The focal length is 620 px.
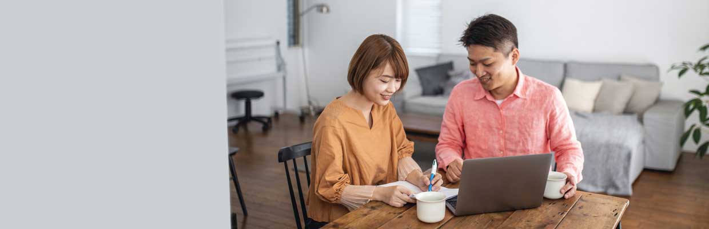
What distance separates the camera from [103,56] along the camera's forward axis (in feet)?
1.48

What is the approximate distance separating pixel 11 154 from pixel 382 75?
4.77ft

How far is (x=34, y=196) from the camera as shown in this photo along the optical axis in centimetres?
43

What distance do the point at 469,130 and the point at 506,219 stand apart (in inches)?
24.3

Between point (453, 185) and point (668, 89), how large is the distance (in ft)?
13.7

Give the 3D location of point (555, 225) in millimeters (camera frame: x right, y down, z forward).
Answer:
(521, 287, 1598)

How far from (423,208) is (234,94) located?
4879 mm

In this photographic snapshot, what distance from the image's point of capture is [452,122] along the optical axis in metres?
2.24

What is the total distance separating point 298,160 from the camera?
507 centimetres

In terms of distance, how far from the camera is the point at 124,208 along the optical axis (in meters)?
0.49

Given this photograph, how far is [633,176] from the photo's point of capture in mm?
4234

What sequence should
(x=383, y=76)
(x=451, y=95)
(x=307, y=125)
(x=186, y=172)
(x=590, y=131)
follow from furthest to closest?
(x=307, y=125) > (x=590, y=131) > (x=451, y=95) > (x=383, y=76) > (x=186, y=172)

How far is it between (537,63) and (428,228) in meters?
4.48

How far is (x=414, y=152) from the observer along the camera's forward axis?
5.19 meters

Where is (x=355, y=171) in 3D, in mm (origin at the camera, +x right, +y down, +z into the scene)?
(5, 179, 1941)

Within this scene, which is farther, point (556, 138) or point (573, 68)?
point (573, 68)

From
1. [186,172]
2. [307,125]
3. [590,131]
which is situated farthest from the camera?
[307,125]

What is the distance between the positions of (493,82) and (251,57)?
477cm

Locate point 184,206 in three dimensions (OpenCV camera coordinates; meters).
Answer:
(-0.15, 0.08, 0.54)

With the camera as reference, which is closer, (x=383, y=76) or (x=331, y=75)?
(x=383, y=76)

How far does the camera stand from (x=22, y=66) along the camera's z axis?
408 millimetres

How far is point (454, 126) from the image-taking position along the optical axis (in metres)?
2.24
